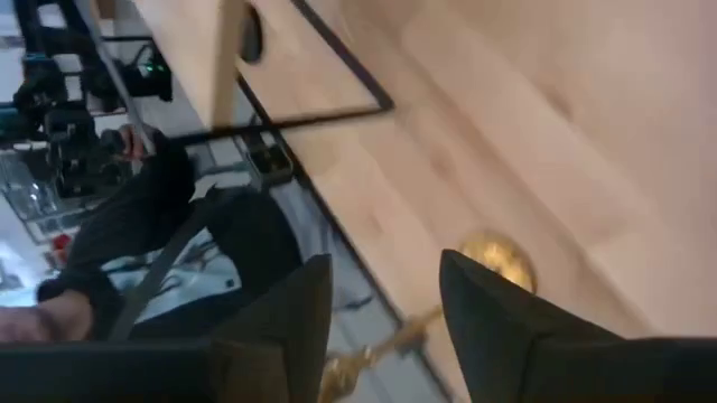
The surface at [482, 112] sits 0.23 m from the camera.
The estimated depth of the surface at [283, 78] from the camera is 0.40 m.
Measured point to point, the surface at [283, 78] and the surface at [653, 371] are 0.41 m apart.
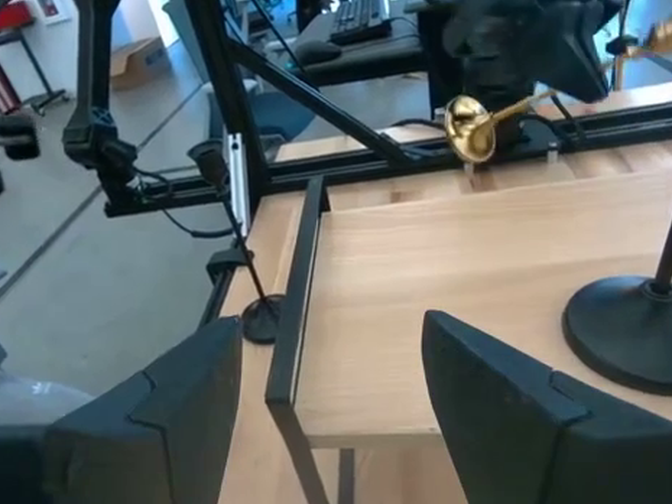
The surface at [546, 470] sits 0.07 m from the camera.
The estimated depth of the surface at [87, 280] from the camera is 2.08 m.
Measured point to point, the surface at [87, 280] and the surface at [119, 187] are 1.59 m apart.
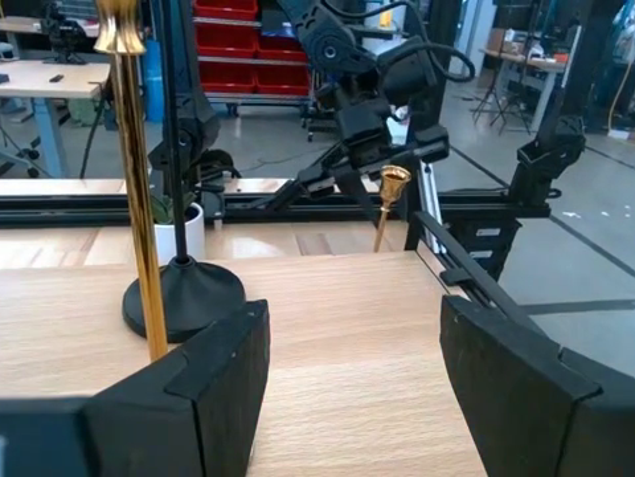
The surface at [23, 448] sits 0.03 m from the camera.
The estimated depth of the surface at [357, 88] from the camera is 0.52 m.
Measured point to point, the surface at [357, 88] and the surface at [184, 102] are 0.23 m apart.
